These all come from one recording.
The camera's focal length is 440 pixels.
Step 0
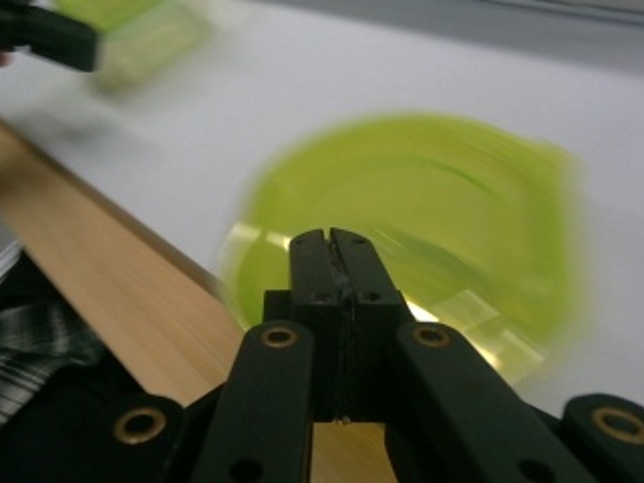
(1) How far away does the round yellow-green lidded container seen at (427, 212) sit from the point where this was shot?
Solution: 20.7cm
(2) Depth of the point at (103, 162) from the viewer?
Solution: 29.3cm
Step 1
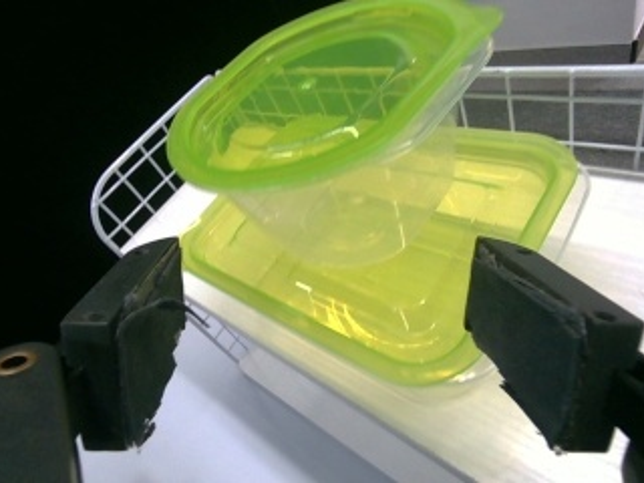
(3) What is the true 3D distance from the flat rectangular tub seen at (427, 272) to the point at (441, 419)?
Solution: 5.5cm
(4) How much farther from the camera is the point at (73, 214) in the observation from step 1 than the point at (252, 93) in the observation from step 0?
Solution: 79.8cm
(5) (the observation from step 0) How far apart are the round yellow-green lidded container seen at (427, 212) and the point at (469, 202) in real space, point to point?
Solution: 2.0cm
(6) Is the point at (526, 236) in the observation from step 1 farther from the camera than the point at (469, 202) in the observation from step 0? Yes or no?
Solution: no
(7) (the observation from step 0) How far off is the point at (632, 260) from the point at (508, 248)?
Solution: 4.6cm
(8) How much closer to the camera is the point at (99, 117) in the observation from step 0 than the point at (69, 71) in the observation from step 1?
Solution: 66.6cm
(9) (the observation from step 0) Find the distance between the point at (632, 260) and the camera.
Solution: 18.3cm
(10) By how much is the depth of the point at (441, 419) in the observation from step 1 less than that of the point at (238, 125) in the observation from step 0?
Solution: 11.6cm
